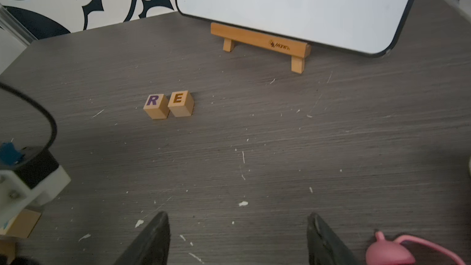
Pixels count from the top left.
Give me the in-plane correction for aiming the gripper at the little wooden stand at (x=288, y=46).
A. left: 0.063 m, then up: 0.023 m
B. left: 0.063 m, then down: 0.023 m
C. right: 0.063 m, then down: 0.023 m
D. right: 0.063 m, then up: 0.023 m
D
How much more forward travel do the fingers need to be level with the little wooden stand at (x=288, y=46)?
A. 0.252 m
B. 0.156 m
A
